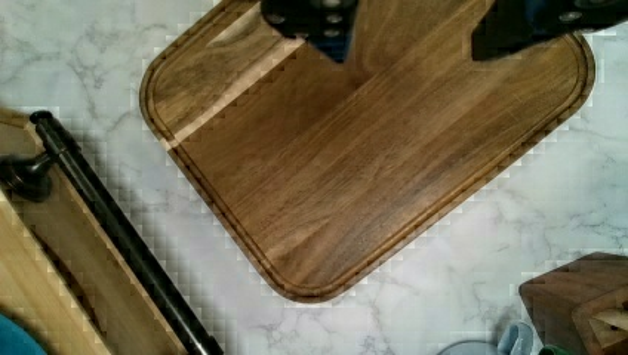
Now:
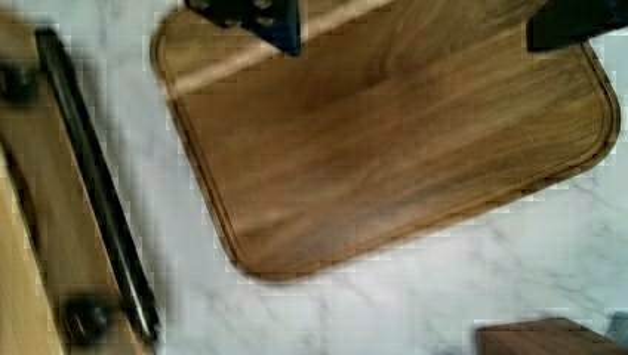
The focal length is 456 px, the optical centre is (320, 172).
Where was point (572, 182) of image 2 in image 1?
[566, 125]
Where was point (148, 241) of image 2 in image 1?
[191, 293]
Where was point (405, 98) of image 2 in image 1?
[390, 92]
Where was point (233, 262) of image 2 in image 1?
[276, 289]
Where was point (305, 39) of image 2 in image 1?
[283, 64]
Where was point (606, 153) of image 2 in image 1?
[589, 90]
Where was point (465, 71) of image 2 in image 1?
[439, 52]
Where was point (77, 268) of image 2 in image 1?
[136, 336]
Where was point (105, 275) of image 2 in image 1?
[166, 337]
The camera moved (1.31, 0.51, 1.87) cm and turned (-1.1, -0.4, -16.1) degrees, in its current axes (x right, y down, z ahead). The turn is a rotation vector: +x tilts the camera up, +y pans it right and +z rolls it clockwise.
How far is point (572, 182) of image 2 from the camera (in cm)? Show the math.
Same point in image 1: (566, 125)
Lens distortion: small
Corrected for the turn = (566, 125) rotated by (1.1, 0.4, 16.1) degrees = (575, 187)
Shift in y = 187 − 182 = 5 px, too small to triangulate
Depth by eye ≈ 42.2 cm
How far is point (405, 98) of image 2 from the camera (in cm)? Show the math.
Same point in image 1: (390, 92)
Lens distortion: small
Corrected for the turn = (390, 92) rotated by (1.1, 0.4, 16.1) degrees = (414, 106)
Shift in x = 414 − 405 = 9 px, too small to triangulate
Depth by eye ≈ 43.3 cm
